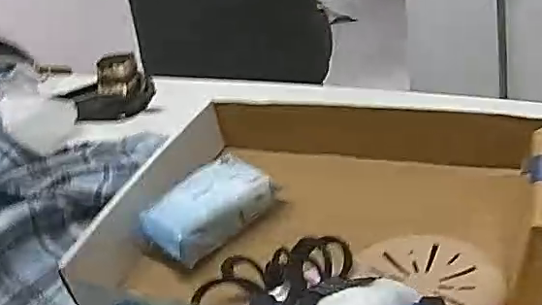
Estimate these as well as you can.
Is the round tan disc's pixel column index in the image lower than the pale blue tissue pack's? No
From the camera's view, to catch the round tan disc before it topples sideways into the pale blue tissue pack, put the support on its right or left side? Left
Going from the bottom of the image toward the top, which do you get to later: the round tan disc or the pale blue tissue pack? The pale blue tissue pack
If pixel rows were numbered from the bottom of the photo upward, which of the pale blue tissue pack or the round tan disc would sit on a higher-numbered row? The pale blue tissue pack
